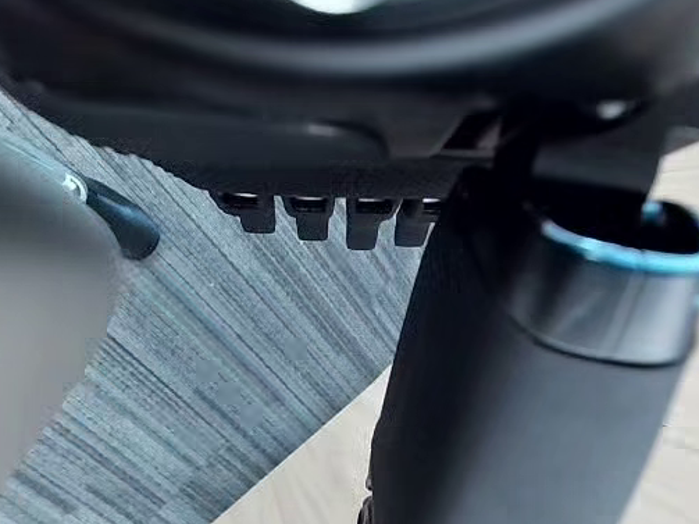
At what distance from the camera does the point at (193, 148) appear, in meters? Approximately 0.063 meters.
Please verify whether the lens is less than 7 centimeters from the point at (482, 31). Yes.
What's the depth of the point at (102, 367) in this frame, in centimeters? Approximately 53.2 centimeters.
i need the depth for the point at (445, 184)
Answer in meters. Approximately 0.072 meters.
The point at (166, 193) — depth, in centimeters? Approximately 55.2 centimeters.
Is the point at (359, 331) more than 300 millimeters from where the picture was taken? Yes.
